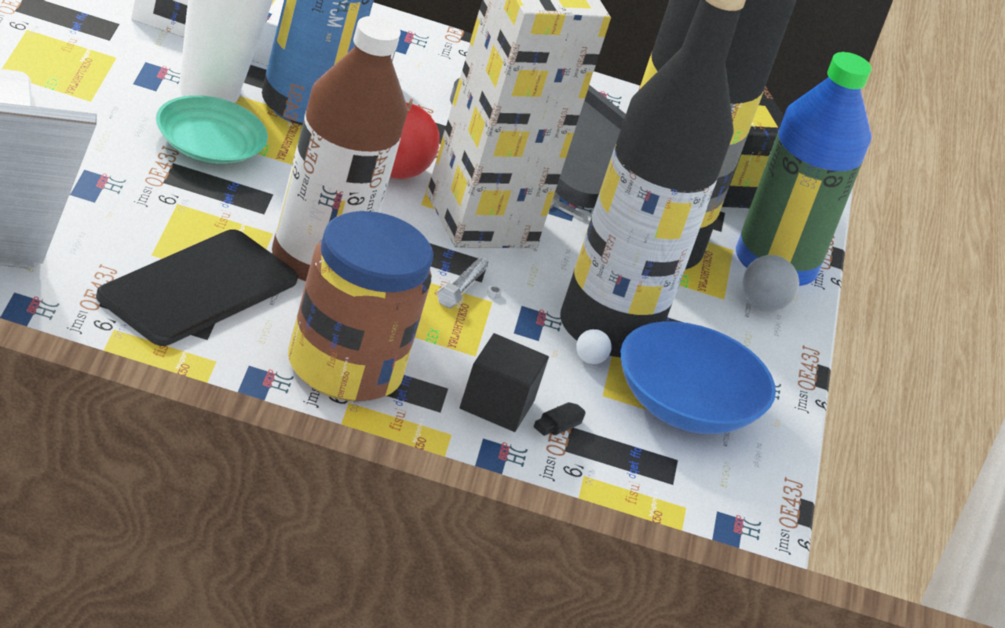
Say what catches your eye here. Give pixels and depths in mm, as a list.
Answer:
- plug (560, 419): 1955 mm
- bottle (343, 144): 1961 mm

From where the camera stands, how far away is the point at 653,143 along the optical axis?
6.404 feet

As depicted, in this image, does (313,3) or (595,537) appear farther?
(313,3)

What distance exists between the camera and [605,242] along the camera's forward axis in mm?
2008

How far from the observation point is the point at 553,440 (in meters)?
1.95

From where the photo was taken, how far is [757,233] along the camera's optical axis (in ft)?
7.13

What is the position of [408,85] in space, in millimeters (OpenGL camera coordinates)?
(-76, 184, -2281)

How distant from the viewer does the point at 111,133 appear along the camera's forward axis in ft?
6.95

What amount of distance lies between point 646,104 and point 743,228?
0.27m

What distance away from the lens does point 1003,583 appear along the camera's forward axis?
2303 millimetres

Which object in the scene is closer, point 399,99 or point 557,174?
point 399,99

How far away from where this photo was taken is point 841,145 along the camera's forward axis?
2114 millimetres

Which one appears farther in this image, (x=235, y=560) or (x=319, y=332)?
(x=319, y=332)

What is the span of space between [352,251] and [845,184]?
0.45 meters

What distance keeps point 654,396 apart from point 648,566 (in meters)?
0.71

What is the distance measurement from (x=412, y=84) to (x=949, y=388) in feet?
3.97

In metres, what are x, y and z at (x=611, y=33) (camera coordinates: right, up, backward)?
(0.101, 0.261, -2.628)

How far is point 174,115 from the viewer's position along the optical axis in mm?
2143
